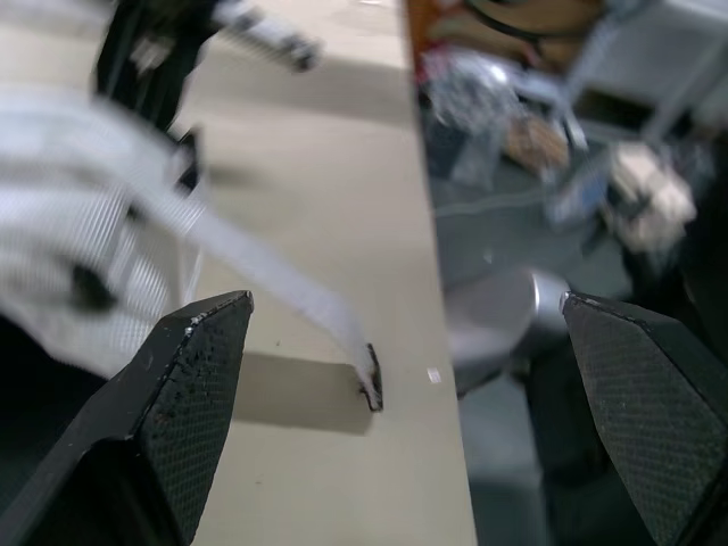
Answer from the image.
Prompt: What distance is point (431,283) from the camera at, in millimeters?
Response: 219 mm

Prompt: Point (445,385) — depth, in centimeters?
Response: 18.8 cm

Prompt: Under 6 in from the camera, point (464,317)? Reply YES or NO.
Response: NO

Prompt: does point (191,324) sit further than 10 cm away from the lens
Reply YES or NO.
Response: NO

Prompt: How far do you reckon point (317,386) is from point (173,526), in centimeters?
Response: 11.1 cm

